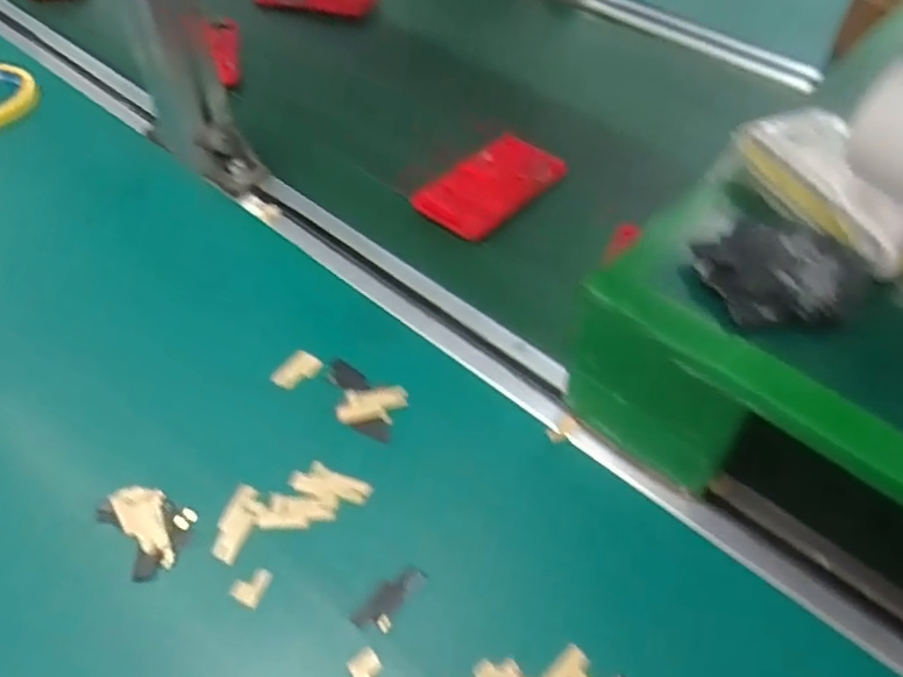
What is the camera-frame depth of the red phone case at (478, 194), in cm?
54.6
